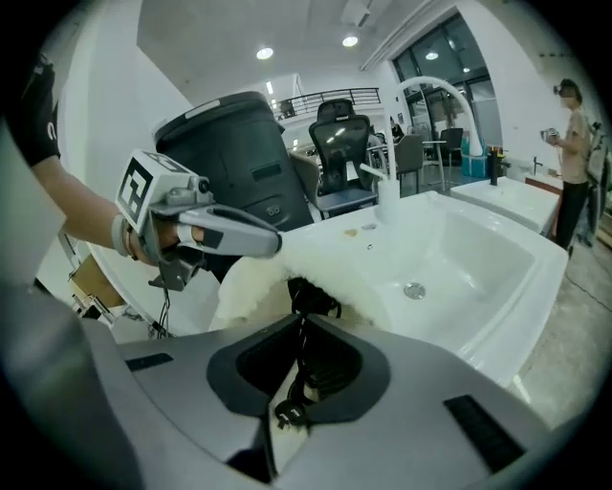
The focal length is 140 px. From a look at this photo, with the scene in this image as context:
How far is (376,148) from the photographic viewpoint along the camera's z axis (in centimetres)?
148.1

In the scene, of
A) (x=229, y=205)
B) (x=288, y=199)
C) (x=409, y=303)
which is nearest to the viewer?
(x=409, y=303)

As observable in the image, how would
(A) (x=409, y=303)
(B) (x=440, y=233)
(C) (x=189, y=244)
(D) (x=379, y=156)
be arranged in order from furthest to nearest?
(D) (x=379, y=156)
(B) (x=440, y=233)
(A) (x=409, y=303)
(C) (x=189, y=244)

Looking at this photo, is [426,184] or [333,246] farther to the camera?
[426,184]

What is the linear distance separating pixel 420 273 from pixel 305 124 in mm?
5807

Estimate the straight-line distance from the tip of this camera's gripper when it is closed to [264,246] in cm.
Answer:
6.9

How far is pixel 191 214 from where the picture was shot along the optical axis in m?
0.113

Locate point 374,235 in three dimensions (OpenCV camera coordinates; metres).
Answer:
(0.178, -0.019, 0.353)

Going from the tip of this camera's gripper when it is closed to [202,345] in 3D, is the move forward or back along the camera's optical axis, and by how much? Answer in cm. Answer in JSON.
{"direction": "back", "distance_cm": 5.6}

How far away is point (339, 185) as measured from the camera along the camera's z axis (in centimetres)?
117.4

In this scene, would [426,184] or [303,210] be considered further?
[426,184]

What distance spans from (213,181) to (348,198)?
741 millimetres

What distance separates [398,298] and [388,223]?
0.204 meters

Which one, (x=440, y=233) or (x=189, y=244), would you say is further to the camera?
(x=440, y=233)

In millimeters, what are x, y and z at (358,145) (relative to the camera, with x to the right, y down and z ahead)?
(429, -797, 1012)

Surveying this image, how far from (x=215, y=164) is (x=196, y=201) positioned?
45.1cm

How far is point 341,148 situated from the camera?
1.017 m

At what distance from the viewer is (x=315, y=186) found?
72.1 cm

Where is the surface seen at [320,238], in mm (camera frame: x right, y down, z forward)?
(42, -12, 394)

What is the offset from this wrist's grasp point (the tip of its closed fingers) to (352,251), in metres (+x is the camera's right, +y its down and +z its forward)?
(0.128, -0.032, 0.256)

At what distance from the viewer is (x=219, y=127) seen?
0.401 meters

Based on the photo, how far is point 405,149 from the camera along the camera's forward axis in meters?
1.179

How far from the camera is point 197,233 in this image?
11.6 centimetres

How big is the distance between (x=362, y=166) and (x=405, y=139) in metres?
1.496

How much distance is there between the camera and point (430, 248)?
37.3 centimetres

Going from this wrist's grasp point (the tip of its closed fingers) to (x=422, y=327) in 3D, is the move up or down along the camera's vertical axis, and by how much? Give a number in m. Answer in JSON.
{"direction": "down", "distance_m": 0.146}
